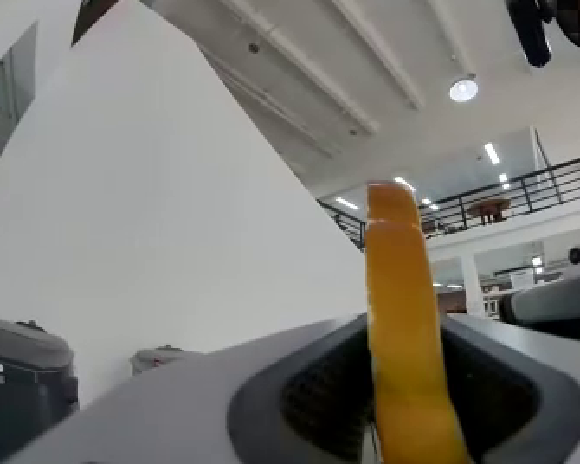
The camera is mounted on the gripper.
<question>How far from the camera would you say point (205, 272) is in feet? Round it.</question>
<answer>7</answer>
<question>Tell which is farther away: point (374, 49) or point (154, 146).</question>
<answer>point (374, 49)</answer>
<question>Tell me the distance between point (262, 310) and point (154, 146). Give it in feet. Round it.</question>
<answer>5</answer>
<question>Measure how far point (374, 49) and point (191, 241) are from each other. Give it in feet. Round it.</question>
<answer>16</answer>
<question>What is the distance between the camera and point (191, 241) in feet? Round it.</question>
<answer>7</answer>
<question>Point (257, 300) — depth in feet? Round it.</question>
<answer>8</answer>
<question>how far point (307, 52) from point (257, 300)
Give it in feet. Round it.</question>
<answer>16</answer>
